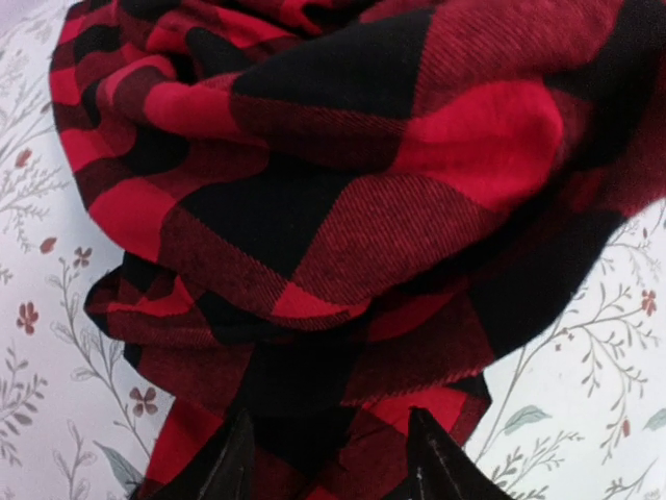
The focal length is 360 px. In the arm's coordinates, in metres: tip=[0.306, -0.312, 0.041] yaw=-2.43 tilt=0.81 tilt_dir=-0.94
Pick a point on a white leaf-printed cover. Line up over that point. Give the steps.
White leaf-printed cover: pixel (572, 429)
Spot straight below the gripper: (324, 415)
Offset right in the image ≈ 0.122 m
Offset up in the image ≈ -0.024 m
Image right, in the arm's axes = (cos(yaw), sin(yaw)) = (cos(-2.43), sin(-2.43)) = (-0.757, -0.653)
Image up, in the arm's axes = (-sin(yaw), cos(yaw)) = (0.653, -0.757)
Move = offset right · image right + offset up · image up = 0.122 · (-0.757, -0.653) + (-0.024) · (0.653, -0.757) = (-0.108, -0.061) m
Goal = tip + move = (0.306, -0.312) + (-0.108, -0.061) = (0.198, -0.373) m
Length of the move = √((-0.108)² + (-0.061)²) = 0.124 m
Lined up already (within 0.02 m)? 0.124 ≥ 0.02, so no
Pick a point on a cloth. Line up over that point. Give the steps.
Cloth: pixel (338, 188)
Spot straight below the gripper: (324, 415)
Offset right in the image ≈ -0.001 m
Offset up in the image ≈ 0.055 m
Image right, in the arm's axes = (cos(yaw), sin(yaw)) = (cos(-2.43), sin(-2.43)) = (-0.757, -0.653)
Image up, in the arm's axes = (-sin(yaw), cos(yaw)) = (0.653, -0.757)
Move = offset right · image right + offset up · image up = -0.001 · (-0.757, -0.653) + 0.055 · (0.653, -0.757) = (0.037, -0.041) m
Goal = tip + move = (0.306, -0.312) + (0.037, -0.041) = (0.343, -0.353) m
Length of the move = √(0.037² + (-0.041)²) = 0.055 m
Lined up already (within 0.02 m)? 0.055 ≥ 0.02, so no
